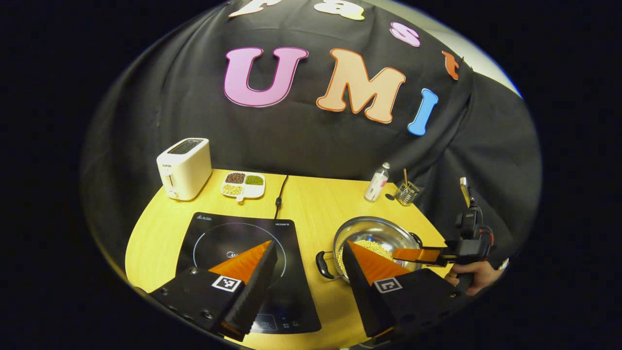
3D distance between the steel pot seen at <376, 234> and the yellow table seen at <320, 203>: 223 millimetres.
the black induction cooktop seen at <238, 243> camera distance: 273 millimetres.
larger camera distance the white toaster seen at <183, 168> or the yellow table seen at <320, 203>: The yellow table.
